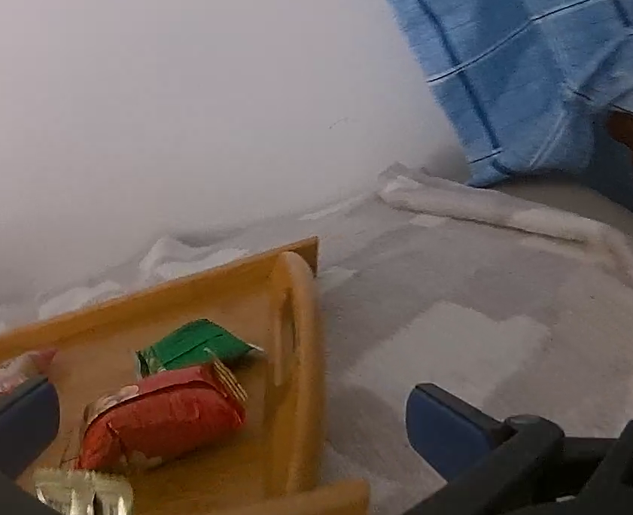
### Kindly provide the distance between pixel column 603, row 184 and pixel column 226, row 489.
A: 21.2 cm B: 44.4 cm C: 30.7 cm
B

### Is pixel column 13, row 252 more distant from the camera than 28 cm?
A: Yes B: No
A

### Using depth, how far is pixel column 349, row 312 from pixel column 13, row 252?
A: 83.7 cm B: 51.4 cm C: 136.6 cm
B

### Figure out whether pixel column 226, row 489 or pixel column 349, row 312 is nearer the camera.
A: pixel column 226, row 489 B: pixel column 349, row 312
A

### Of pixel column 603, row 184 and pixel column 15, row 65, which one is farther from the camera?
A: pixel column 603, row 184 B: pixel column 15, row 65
B

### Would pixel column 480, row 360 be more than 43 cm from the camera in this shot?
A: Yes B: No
B

